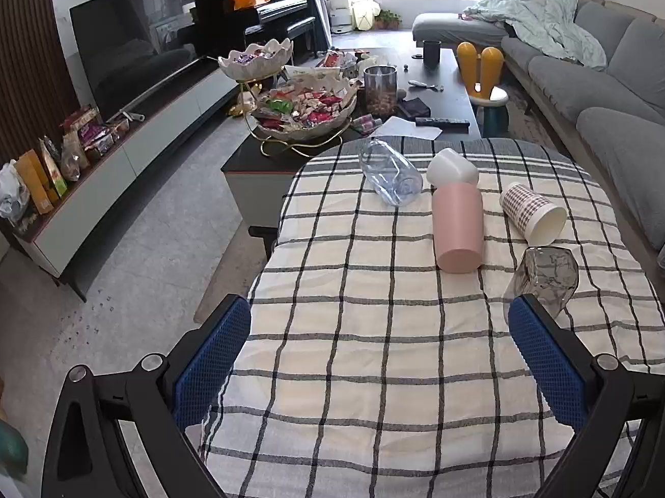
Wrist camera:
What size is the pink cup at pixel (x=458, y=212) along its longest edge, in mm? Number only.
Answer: 121
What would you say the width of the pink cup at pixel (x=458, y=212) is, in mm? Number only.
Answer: 64
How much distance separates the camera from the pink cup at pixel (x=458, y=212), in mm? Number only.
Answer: 390
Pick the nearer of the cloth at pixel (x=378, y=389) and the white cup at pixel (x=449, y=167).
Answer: cloth
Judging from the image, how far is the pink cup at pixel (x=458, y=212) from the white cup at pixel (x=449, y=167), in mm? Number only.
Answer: 106
